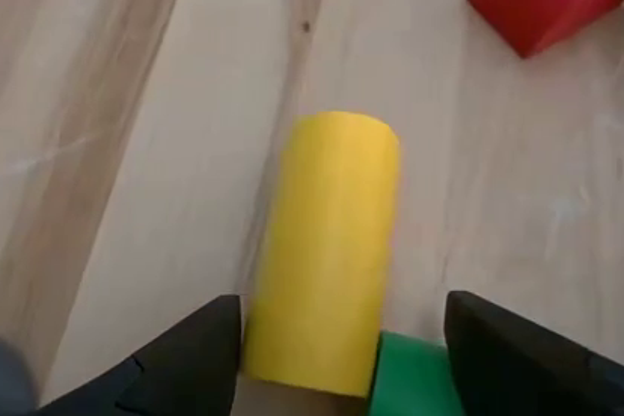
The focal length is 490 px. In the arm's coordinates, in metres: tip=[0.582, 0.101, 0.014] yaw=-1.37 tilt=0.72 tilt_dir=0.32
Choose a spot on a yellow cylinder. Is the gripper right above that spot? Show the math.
Yellow cylinder: pixel (323, 252)
Where the gripper would land: (343, 314)
Gap right in the picture ≈ -0.003 m
Gap up in the picture ≈ 0.010 m
Picture right, in the arm's axes = (cos(yaw), sin(yaw)) = (cos(-1.37), sin(-1.37)) = (0.199, -0.980)
Picture up, in the arm's axes = (-sin(yaw), cos(yaw)) = (0.980, 0.199)
Move = gap right × picture right + gap up × picture up = -0.003 × (0.199, -0.980) + 0.010 × (0.980, 0.199) = (0.009, 0.005) m
New position = tip + move = (0.582, 0.101) + (0.009, 0.005) = (0.591, 0.106) m
Length of the move = √(0.009² + 0.005²) = 0.010 m
Lined up (within 0.02 m)? 0.010 < 0.02, so yes
